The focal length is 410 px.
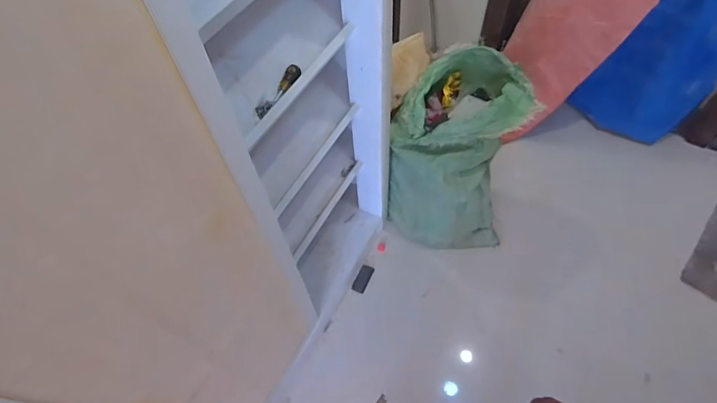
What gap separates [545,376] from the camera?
1547mm

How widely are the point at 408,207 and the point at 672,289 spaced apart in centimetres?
104.8

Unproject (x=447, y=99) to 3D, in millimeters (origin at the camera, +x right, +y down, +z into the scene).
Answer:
(313, -359, 1441)

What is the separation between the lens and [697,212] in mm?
1744

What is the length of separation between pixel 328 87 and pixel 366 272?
78.3 centimetres

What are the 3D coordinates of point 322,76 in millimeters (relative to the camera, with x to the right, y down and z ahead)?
(-102, -350, 1148)

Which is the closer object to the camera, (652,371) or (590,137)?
(652,371)

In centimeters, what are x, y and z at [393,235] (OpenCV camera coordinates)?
(14.3, 13.8, 168.0)

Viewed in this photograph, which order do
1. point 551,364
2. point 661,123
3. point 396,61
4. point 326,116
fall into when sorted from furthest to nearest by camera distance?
point 661,123 > point 551,364 > point 396,61 > point 326,116

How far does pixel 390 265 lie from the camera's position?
1.66 m

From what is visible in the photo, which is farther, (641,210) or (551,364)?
(641,210)

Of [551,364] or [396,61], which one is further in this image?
[551,364]

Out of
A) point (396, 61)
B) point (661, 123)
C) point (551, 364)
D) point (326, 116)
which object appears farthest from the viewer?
point (661, 123)

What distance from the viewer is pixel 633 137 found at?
182.9 cm

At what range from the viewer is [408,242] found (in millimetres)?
1674

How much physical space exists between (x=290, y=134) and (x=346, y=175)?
371mm

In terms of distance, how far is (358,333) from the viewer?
159.6cm

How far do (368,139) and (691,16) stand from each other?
4.099ft

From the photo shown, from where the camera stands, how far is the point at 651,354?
1455 mm

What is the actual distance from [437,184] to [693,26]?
1095mm

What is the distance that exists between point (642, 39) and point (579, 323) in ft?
3.70

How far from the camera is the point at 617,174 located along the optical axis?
1.89 metres

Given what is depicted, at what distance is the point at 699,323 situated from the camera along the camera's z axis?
1.47 m
